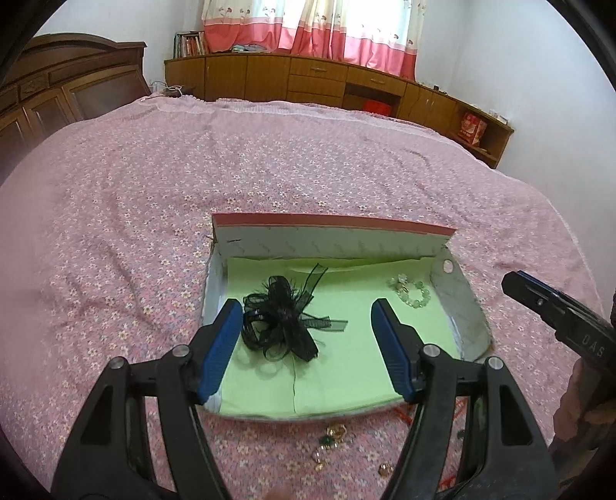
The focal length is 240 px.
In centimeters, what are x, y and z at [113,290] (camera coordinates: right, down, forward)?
(-22.3, 5.3, 20.7)

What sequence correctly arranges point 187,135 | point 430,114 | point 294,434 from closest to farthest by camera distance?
point 294,434
point 187,135
point 430,114

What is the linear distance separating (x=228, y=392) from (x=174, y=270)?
5.88 inches

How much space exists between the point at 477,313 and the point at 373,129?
0.828 metres

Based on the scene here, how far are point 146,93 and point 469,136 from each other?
3.066 metres

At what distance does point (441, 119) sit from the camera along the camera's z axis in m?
2.132

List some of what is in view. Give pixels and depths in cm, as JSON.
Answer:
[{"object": "pink flowered bed", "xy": [154, 231], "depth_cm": 28.4}, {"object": "black ribbon bow", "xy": [283, 321], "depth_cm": 18.5}, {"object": "box", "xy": [465, 304], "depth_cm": 23.4}]

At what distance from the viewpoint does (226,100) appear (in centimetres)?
109.2

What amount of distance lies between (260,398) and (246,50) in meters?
2.725

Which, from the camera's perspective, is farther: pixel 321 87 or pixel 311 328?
pixel 321 87

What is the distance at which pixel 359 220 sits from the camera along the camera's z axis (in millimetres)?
222

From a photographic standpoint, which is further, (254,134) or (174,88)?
(174,88)

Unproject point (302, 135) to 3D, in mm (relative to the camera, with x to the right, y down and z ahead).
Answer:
(-5, -263, 528)

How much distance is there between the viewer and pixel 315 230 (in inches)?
8.78

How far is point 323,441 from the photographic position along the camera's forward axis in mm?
148

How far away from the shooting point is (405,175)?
475 mm

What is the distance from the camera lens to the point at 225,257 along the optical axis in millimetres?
234

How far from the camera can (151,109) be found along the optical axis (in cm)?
71.6
